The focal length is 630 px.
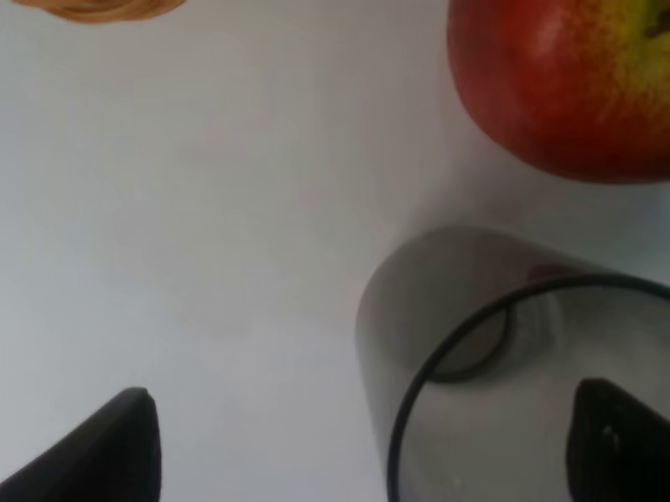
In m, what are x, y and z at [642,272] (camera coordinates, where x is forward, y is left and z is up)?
(0.211, -0.099, -0.006)

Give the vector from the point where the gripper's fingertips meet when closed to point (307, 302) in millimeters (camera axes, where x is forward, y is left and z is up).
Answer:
(81, 14, 15)

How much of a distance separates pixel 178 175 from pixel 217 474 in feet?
0.327

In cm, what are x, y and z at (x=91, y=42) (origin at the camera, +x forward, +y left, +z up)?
(18.7, 7.3, 6.2)

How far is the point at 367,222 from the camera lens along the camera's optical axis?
0.660 ft

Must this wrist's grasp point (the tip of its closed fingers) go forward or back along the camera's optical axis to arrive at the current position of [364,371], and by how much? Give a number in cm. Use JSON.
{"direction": "forward", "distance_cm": 8.5}

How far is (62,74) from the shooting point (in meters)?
0.188

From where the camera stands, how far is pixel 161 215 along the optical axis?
0.646 ft

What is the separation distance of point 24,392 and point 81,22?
11.6 cm

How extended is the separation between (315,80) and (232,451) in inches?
4.85

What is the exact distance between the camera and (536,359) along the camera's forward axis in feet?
0.675

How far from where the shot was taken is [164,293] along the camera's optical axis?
0.201m

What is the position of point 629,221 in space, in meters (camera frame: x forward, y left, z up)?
(0.207, -0.093, 0.011)

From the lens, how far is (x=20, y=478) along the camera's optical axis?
0.290 ft

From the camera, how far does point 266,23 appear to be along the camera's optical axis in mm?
188

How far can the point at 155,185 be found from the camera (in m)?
0.195

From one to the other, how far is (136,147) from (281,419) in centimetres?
9.8

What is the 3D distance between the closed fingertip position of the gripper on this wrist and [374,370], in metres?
0.081

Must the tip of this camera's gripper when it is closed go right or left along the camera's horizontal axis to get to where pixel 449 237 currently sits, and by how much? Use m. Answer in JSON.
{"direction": "right", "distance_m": 0.032}

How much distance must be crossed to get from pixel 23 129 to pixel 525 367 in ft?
0.562

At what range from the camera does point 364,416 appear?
21.3cm

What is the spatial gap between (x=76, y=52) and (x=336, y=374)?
12.6 cm
